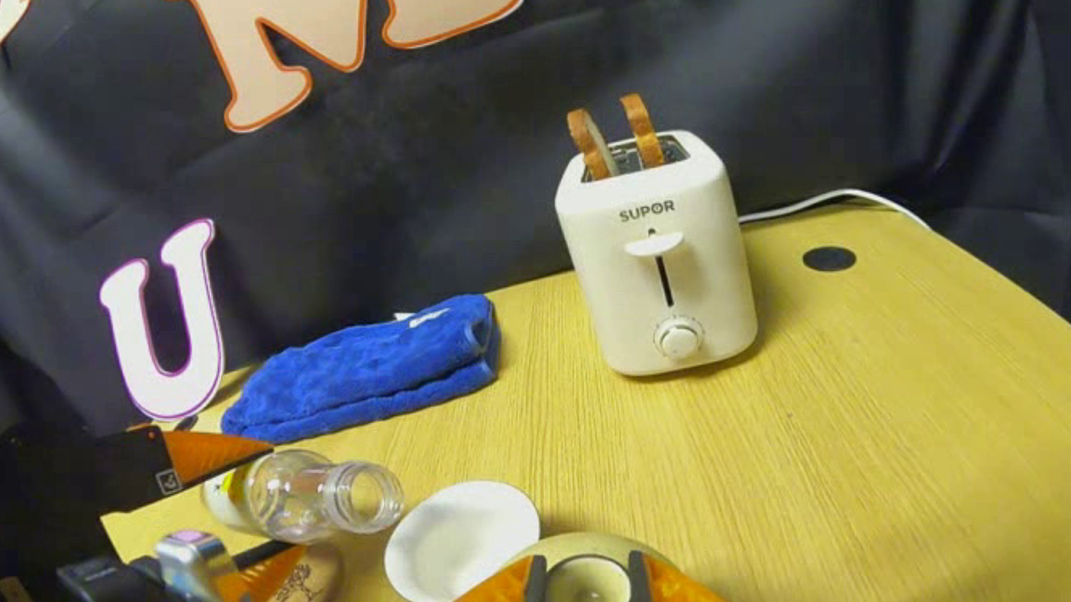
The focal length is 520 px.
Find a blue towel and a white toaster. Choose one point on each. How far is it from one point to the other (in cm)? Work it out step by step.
Blue towel: at (381, 368), depth ≈ 49.1 cm
White toaster: at (654, 236), depth ≈ 33.4 cm
Gap across the image ≈ 27.5 cm
Depth gap = 49.1 − 33.4 = 15.7 cm
Straight-line distance = √(gap across the image² + depth gap²) = √(27.5² + 15.7²) = 31.7 cm
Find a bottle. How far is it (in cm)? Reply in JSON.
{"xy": [287, 497], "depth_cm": 22.7}
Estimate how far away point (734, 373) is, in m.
0.384
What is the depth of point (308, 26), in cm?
41.4
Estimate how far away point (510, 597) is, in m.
0.118
